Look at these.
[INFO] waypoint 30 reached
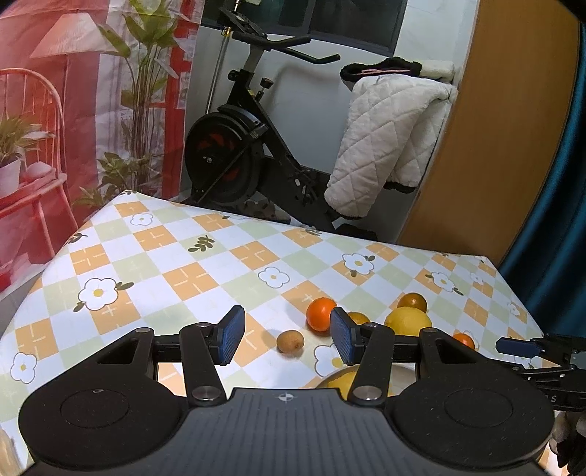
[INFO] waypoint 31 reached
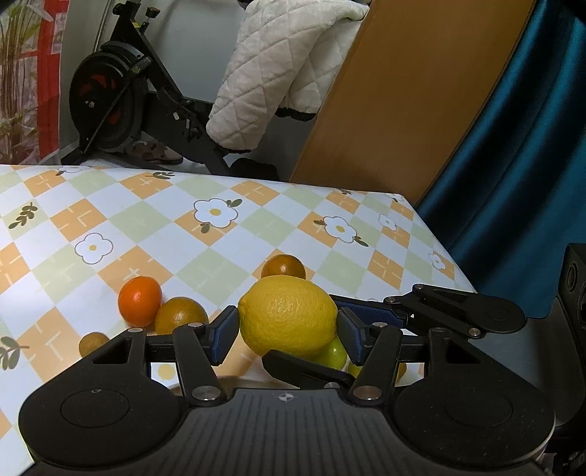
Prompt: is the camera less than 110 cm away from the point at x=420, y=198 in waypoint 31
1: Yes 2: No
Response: 1: Yes

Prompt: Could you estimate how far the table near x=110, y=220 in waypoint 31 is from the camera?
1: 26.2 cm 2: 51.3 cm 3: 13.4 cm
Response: 1: 26.2 cm

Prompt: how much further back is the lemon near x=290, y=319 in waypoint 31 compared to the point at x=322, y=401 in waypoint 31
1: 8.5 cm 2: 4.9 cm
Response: 1: 8.5 cm

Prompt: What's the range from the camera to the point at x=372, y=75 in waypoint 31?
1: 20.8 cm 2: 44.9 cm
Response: 2: 44.9 cm

